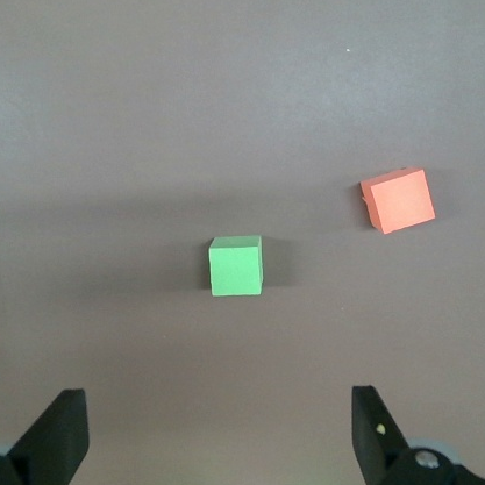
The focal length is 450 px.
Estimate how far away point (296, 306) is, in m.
0.60
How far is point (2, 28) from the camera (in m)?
0.55
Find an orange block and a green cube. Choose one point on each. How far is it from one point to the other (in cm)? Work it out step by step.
Orange block: pixel (396, 195), depth ~ 50.6 cm
Green cube: pixel (236, 257), depth ~ 53.4 cm
Gap across the image ~ 19.3 cm
Depth gap = 53.4 - 50.6 = 2.8 cm
Distance = sqrt(gap across the image**2 + depth gap**2) = sqrt(19.3**2 + 2.8**2) = 19.5 cm
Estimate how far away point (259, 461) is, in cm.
65.3
